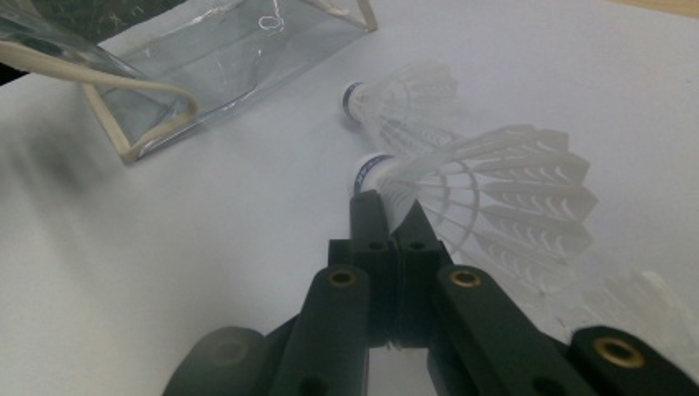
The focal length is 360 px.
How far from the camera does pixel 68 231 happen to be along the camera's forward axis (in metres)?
0.240

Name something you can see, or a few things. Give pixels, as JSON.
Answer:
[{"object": "shuttlecock", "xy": [485, 180]}]

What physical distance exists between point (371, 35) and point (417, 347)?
1.005 ft

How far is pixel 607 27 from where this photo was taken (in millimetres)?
270

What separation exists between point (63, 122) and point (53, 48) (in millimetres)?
176

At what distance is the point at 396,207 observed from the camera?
105 millimetres

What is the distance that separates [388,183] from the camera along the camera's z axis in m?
0.125

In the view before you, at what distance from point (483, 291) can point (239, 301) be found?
14.8cm

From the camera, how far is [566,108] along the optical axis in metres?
0.227

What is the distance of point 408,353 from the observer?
6.05 inches

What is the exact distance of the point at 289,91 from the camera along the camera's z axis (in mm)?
294

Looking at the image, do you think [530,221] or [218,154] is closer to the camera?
[530,221]

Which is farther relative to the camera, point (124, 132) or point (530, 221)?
point (124, 132)

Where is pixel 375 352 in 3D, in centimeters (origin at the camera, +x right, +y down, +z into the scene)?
(1.1, 6.8, 15.7)

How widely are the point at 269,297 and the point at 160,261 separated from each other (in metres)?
0.076

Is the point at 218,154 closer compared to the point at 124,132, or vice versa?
the point at 218,154

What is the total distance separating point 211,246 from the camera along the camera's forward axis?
209mm

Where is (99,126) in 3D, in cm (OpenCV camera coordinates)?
(-22.0, -6.3, 31.4)
